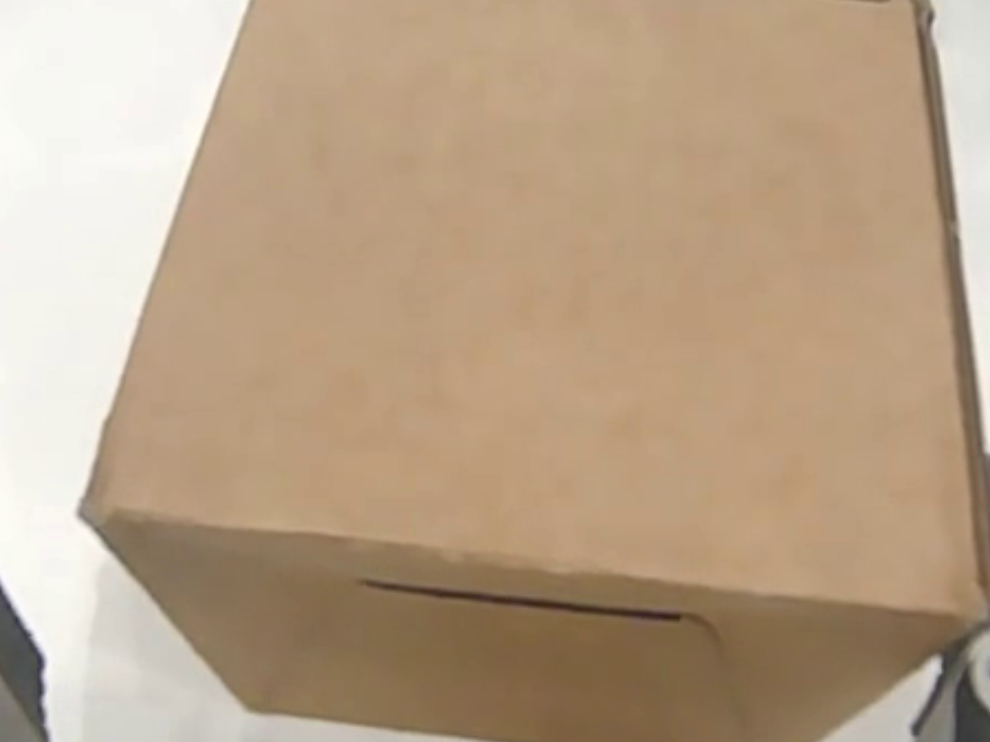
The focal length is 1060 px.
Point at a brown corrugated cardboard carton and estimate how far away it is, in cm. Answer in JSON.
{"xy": [553, 390], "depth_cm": 9.8}
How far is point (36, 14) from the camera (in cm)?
24.3
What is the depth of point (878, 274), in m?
0.105
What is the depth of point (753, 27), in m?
0.123
